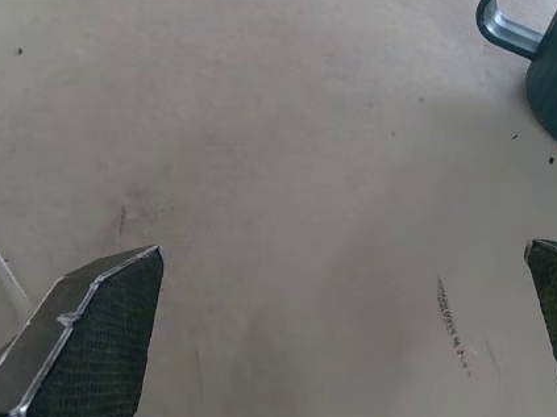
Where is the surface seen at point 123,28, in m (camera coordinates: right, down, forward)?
(-0.061, -0.071, 0.204)

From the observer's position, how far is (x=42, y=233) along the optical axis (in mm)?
146

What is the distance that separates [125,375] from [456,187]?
120 mm

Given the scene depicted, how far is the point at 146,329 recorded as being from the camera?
0.301 feet

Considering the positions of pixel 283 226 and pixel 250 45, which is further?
pixel 250 45

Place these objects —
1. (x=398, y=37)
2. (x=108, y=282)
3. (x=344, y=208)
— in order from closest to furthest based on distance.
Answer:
(x=108, y=282), (x=344, y=208), (x=398, y=37)

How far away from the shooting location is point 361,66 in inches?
7.72

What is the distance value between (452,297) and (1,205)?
5.11 inches

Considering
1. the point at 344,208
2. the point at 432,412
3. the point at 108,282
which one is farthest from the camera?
the point at 344,208

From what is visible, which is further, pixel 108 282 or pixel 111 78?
pixel 111 78

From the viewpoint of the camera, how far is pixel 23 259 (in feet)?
0.464

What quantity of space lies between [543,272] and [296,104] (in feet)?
0.357

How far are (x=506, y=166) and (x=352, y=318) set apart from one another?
79 mm

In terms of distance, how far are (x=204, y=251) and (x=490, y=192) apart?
9.1 centimetres

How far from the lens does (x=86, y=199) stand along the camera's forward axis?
154 millimetres

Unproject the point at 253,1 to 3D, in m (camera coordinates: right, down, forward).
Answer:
(-0.010, -0.087, 0.219)

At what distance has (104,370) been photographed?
73 mm

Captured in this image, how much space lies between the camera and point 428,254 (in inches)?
5.80

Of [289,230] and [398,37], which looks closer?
[289,230]

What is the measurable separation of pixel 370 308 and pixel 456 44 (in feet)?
0.413

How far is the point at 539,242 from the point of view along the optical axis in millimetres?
95

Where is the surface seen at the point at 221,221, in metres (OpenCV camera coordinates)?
(-0.016, 0.004, 0.152)

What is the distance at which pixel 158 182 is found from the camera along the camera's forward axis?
0.159 meters
